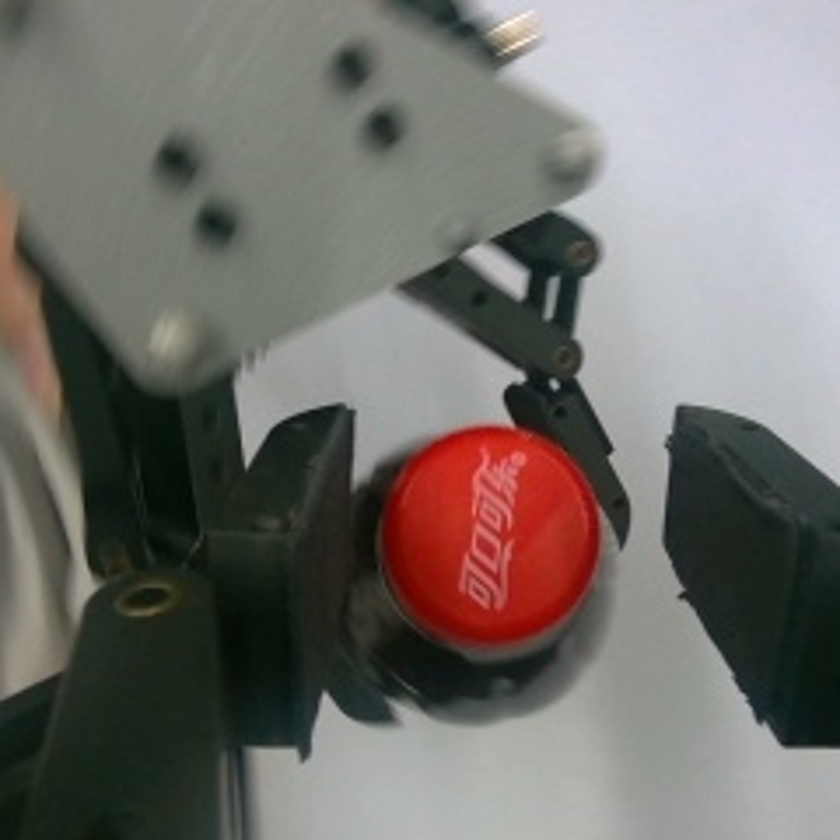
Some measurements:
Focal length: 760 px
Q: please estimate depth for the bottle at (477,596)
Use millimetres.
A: I'd estimate 95 mm.
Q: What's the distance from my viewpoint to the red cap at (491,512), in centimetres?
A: The red cap at (491,512) sits about 9.8 cm away.
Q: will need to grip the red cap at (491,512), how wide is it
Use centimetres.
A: My estimate is 2.8 cm.
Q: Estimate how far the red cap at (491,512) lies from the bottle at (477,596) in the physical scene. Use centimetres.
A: That's roughly 1.1 cm.
